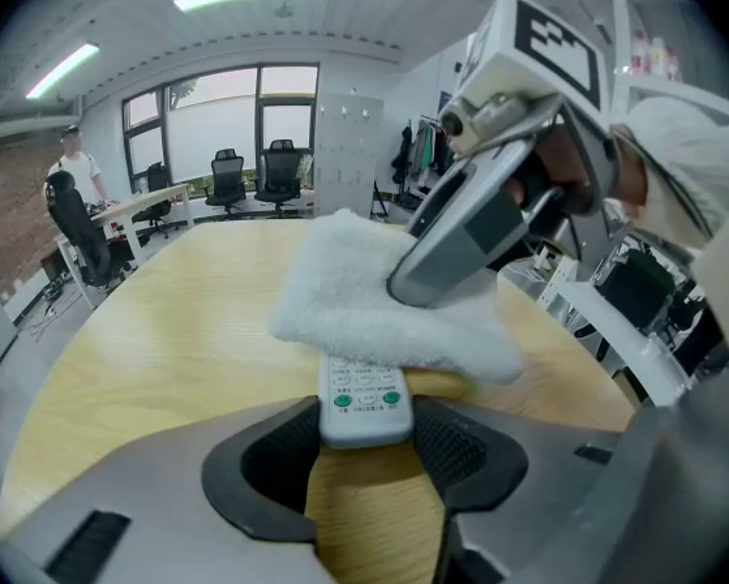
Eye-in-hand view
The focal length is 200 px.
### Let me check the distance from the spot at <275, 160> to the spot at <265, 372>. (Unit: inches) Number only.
118.8

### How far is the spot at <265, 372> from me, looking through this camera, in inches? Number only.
4.5

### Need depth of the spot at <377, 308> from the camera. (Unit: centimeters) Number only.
10.9

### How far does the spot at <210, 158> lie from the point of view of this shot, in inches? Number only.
98.6

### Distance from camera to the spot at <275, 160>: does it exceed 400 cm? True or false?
false

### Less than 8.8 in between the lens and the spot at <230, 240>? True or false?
false

